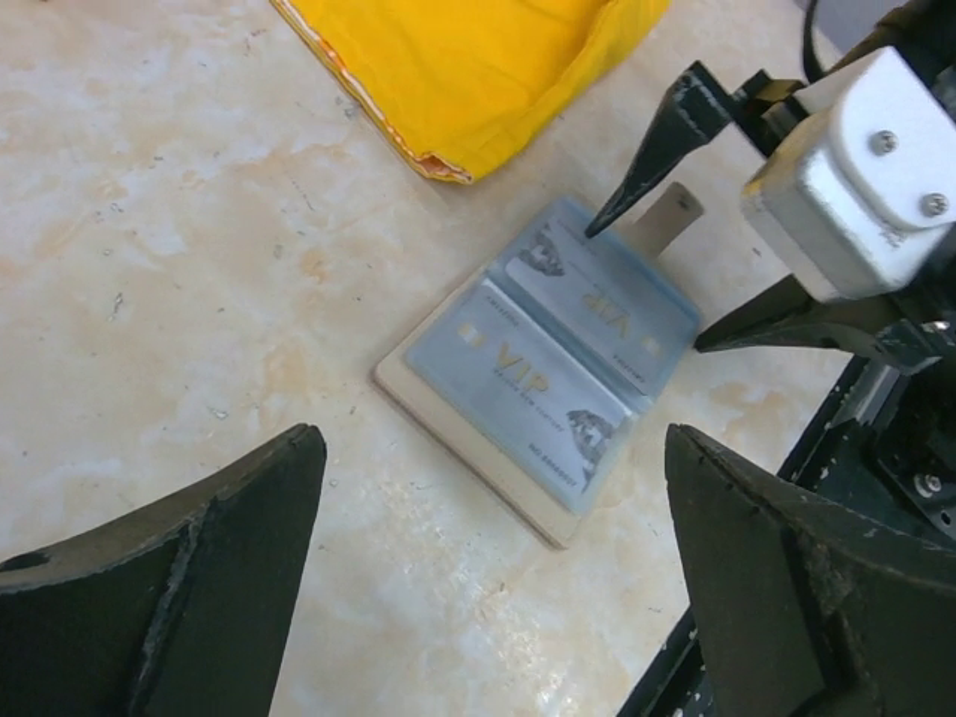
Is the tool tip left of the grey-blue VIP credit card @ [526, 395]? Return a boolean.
true
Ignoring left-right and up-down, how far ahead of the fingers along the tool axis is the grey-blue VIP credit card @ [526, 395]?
3.4 in
